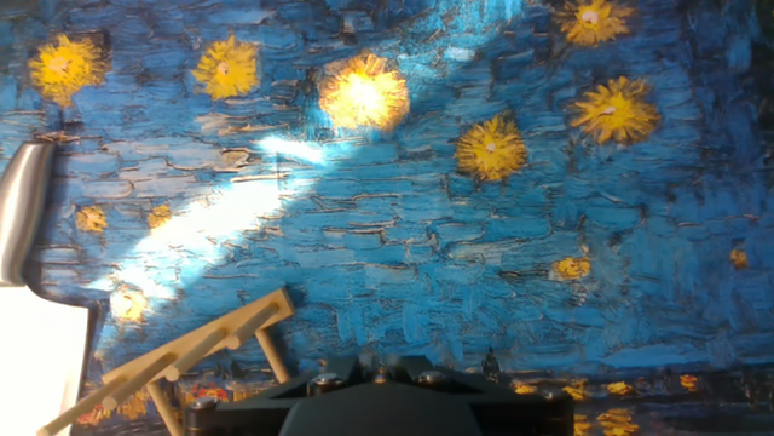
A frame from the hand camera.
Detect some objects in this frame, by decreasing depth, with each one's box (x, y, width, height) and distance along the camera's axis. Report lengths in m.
1. metal cleaver: [0, 142, 89, 294], 0.428 m
2. wooden rack: [37, 289, 258, 147], 0.411 m

